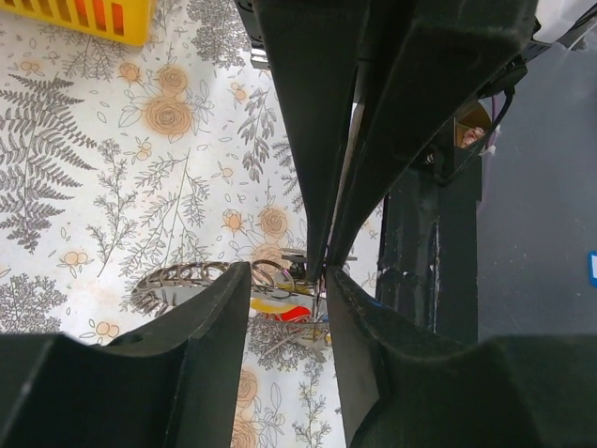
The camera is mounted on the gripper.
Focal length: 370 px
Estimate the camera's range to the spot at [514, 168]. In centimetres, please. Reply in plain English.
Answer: Somewhere near 48.7 cm.
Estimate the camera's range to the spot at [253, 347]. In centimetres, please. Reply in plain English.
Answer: Somewhere near 31.1 cm.
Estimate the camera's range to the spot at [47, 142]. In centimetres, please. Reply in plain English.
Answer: Somewhere near 30.2 cm.
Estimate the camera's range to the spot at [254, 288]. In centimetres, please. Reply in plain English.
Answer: Somewhere near 16.6 cm.
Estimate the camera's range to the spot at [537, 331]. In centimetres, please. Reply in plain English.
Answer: Somewhere near 42.2 cm.
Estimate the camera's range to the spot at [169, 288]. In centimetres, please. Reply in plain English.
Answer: Somewhere near 17.8 cm.
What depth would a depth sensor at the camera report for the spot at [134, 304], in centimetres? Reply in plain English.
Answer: 28.7 cm from the camera.
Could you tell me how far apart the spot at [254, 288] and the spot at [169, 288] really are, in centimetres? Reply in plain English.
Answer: Roughly 4.5 cm in a straight line.
